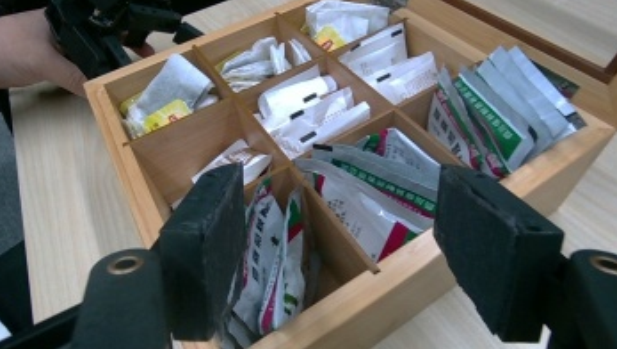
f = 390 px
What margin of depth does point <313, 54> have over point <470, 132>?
0.076 metres
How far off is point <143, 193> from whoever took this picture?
0.198 metres
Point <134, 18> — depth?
0.335 metres
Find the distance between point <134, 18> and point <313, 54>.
0.178 metres
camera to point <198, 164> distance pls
0.259 metres
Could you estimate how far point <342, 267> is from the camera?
0.196 metres
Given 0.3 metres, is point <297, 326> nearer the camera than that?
Yep
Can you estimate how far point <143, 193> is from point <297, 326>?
0.106 metres
